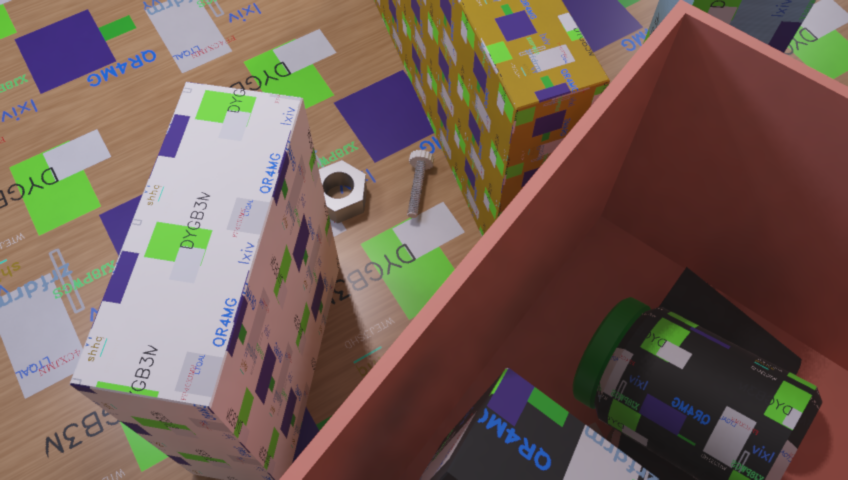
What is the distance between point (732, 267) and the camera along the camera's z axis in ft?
1.77

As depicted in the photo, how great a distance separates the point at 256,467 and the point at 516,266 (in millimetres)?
187

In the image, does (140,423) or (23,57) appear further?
(23,57)

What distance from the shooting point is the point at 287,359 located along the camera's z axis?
0.46 metres

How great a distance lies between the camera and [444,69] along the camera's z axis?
542 mm

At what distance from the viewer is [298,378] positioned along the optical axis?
0.50 m

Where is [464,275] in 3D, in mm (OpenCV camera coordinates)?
(17, 15, 338)

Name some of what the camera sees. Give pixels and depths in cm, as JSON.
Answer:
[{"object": "jar", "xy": [693, 395], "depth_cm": 41.2}, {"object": "box", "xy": [219, 289], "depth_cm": 35.4}]

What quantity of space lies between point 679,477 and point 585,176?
19.3cm

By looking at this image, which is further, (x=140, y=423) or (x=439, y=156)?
(x=439, y=156)

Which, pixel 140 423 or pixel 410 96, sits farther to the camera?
pixel 410 96

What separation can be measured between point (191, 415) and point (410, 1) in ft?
1.15

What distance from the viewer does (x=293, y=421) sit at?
501 mm

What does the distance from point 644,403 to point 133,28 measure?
1.749 ft

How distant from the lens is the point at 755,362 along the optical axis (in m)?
0.42

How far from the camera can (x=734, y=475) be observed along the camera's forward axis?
1.323 ft

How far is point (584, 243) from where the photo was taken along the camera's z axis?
0.59m

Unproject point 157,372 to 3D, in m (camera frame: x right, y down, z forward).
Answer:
(-0.114, 0.057, 0.336)
